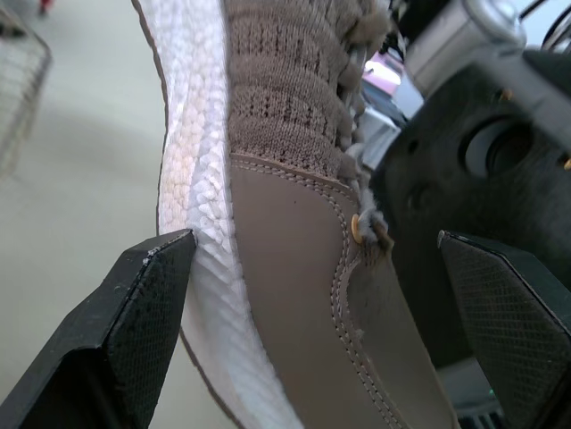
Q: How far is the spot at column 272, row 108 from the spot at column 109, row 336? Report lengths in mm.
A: Approximately 74 mm.
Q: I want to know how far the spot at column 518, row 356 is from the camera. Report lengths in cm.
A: Approximately 6.8 cm.
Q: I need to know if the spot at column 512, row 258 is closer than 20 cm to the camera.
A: Yes.
